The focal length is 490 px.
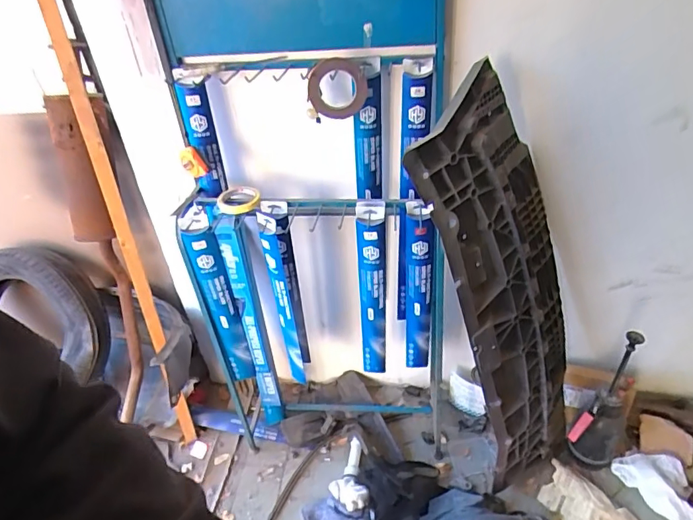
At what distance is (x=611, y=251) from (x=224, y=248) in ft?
3.392

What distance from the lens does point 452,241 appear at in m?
1.057

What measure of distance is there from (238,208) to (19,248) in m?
0.977

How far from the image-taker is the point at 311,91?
102.5 cm

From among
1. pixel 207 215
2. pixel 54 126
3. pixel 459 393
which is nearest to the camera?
pixel 207 215

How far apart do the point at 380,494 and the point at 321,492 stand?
0.200m

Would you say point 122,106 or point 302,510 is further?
point 302,510

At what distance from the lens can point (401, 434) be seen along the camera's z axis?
5.248 ft

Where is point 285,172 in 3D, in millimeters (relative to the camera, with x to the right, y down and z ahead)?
(-151, -218, 1228)

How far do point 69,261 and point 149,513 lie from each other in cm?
156.6

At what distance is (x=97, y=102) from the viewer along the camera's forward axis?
1.217 metres

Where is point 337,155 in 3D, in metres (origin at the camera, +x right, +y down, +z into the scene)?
(-0.021, -0.247, 1.168)

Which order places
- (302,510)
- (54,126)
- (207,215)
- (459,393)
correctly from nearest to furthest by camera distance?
(207,215) → (54,126) → (302,510) → (459,393)

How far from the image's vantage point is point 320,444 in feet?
5.086

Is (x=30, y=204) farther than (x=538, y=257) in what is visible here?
Yes

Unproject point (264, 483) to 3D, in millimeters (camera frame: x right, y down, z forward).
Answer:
(-247, 676, 1491)

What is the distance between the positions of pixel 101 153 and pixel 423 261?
0.821 meters

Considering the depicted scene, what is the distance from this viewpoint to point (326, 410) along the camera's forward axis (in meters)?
1.590

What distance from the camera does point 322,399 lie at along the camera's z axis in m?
1.715

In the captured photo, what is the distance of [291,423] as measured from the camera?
1.579 meters

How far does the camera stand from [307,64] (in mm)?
1017

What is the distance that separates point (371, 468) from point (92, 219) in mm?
1052
